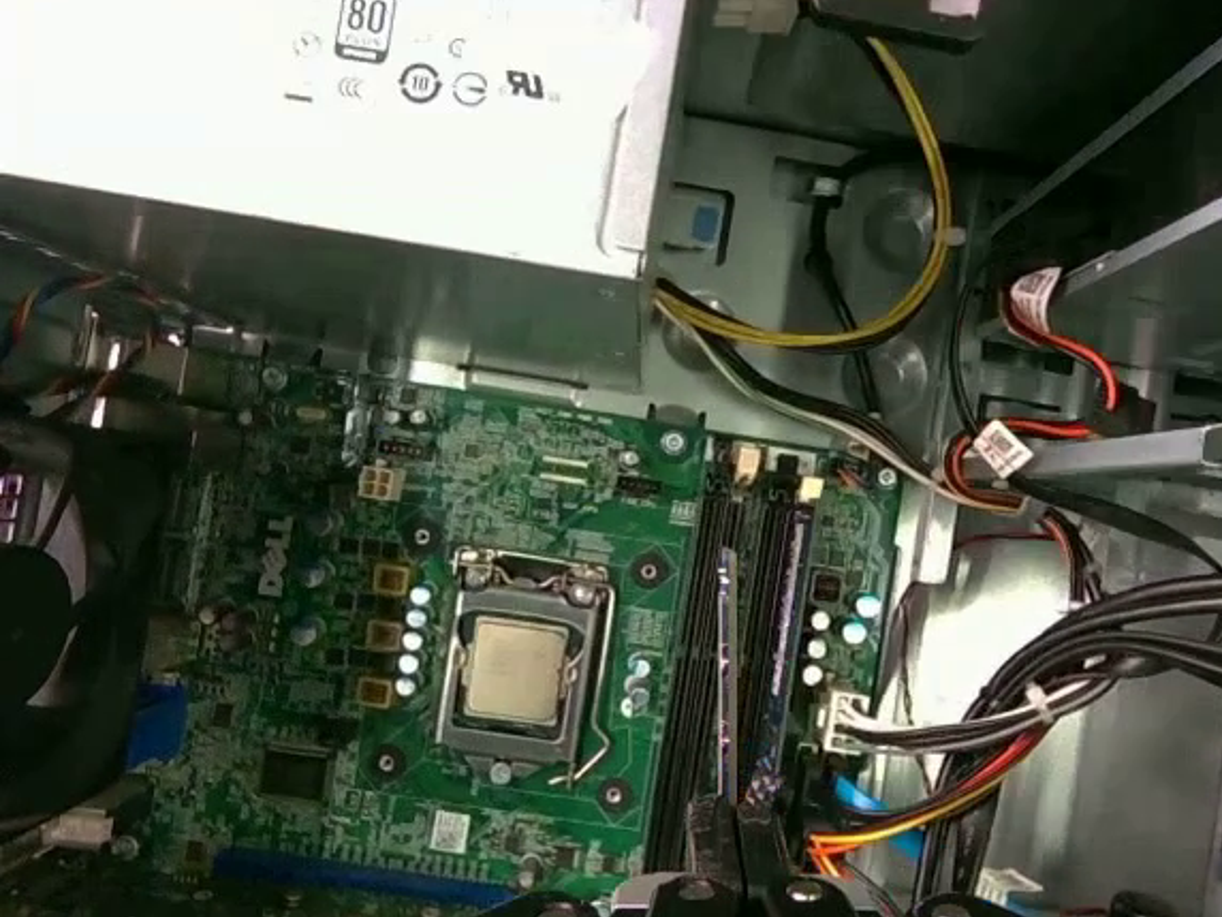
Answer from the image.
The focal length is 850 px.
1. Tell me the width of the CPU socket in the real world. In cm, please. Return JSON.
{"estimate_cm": 5.0}
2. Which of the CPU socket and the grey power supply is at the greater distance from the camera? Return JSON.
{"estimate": "CPU socket"}
